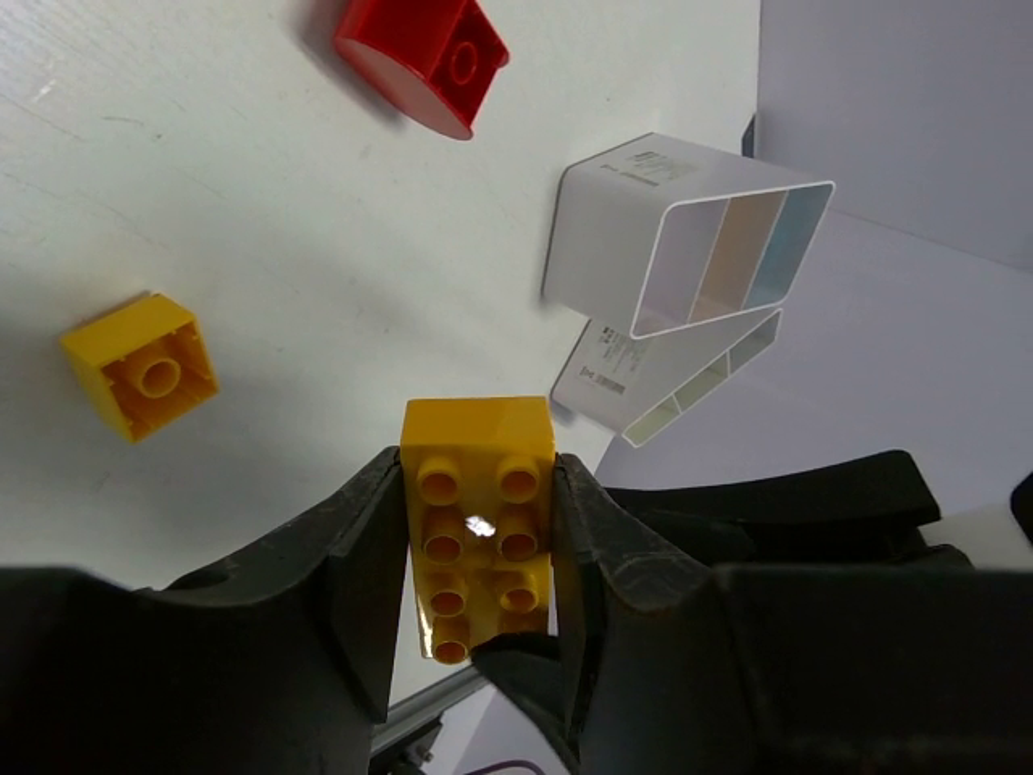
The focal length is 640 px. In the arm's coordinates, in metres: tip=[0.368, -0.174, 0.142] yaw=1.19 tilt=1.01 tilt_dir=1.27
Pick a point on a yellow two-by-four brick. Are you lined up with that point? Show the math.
Yellow two-by-four brick: pixel (480, 520)
Spot straight below the gripper: (182, 306)
Gap right in the image ≈ -0.014 m (as if seen from straight overhead; perspective puts the point's pixel right of the landing spot)
Gap up in the image ≈ 0.002 m
Image right, in the arm's axes = (cos(yaw), sin(yaw)) = (cos(1.19), sin(1.19)) = (0.372, 0.928)
Image up, in the arm's axes = (-sin(yaw), cos(yaw)) = (-0.928, 0.372)
Move = gap right * image right + gap up * image up = -0.014 * (0.372, 0.928) + 0.002 * (-0.928, 0.372) = (-0.007, -0.012) m
New position = tip + move = (0.368, -0.174) + (-0.007, -0.012) = (0.361, -0.186) m
Length of the move = sqrt((-0.007)^2 + (-0.012)^2) = 0.014 m
Lined up (within 0.02 m)? 0.014 < 0.02, so yes
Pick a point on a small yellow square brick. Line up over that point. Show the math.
Small yellow square brick: pixel (142, 365)
Spot straight below the gripper: (182, 306)
Gap right in the image ≈ -0.020 m
Gap up in the image ≈ -0.007 m
Image right, in the arm's axes = (cos(yaw), sin(yaw)) = (cos(1.19), sin(1.19)) = (0.372, 0.928)
Image up, in the arm's axes = (-sin(yaw), cos(yaw)) = (-0.928, 0.372)
Move = gap right * image right + gap up * image up = -0.020 * (0.372, 0.928) + (-0.007) * (-0.928, 0.372) = (-0.001, -0.021) m
New position = tip + move = (0.368, -0.174) + (-0.001, -0.021) = (0.367, -0.195) m
Length of the move = sqrt((-0.001)^2 + (-0.021)^2) = 0.021 m
Already lined up (within 0.02 m)? 0.021 >= 0.02, so no
